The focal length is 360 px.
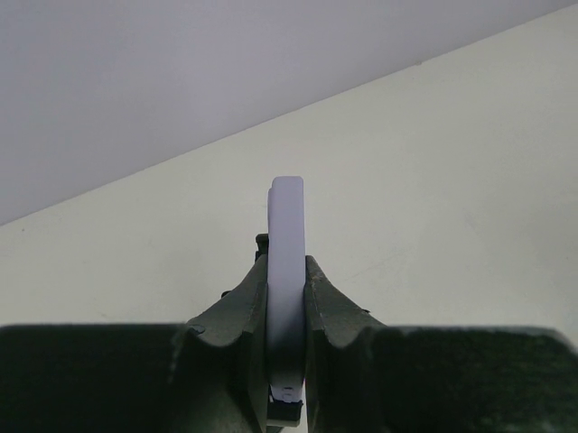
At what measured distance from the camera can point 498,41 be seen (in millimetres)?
564

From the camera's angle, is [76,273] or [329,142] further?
[329,142]

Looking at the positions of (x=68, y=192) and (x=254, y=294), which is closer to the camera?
(x=254, y=294)

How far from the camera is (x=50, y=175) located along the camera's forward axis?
1.399 ft

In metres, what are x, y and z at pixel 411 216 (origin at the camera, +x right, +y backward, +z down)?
(0.144, -0.423, -0.006)

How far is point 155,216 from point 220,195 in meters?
0.09

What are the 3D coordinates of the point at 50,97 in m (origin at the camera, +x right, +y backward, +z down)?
(-0.243, -0.354, -0.126)

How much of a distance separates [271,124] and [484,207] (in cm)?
30.1

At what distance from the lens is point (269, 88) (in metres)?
0.47

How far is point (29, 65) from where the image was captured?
1.061ft

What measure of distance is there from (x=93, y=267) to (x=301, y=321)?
396mm

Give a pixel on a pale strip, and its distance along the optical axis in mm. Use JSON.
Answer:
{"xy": [287, 226], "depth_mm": 123}

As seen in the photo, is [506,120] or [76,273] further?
[506,120]

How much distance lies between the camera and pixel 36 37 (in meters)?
0.31

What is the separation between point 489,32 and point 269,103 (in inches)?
15.08

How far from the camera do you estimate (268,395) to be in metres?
0.11

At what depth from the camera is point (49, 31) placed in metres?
0.31

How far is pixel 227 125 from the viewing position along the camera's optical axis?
48.5cm
